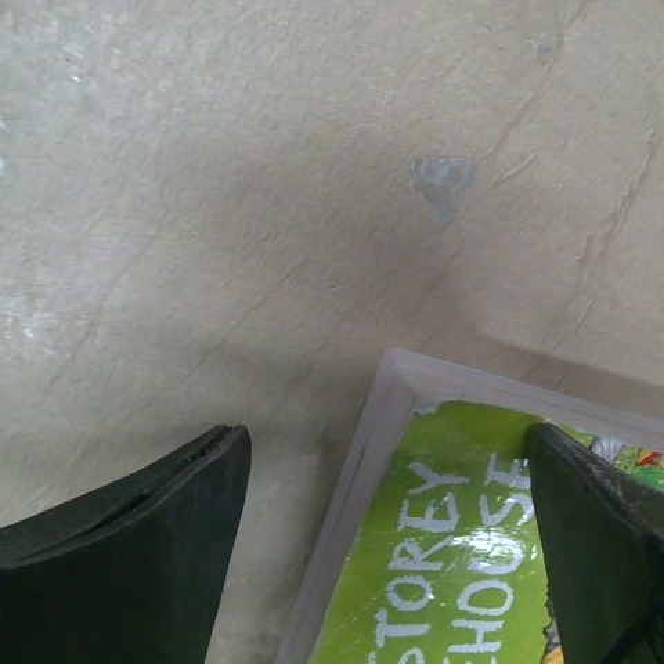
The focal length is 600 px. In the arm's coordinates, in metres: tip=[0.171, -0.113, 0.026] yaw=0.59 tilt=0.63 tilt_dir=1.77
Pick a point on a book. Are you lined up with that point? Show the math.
Book: at (423, 591)
Going straight down, the gripper lands at: (387, 437)
Offset right in the picture: about 0.008 m
Offset up in the picture: about -0.040 m
Picture right, in the arm's axes = (cos(yaw), sin(yaw)) = (cos(0.59), sin(0.59)) = (0.831, 0.556)
Picture up, in the arm's axes = (-sin(yaw), cos(yaw)) = (-0.556, 0.831)
Move = offset right * picture right + offset up * picture up = 0.008 * (0.831, 0.556) + (-0.040) * (-0.556, 0.831) = (0.029, -0.029) m
Goal = tip + move = (0.171, -0.113) + (0.029, -0.029) = (0.200, -0.142) m
Length of the move = sqrt(0.029^2 + (-0.029)^2) = 0.041 m
Lined up (within 0.02 m)? 0.041 >= 0.02, so no
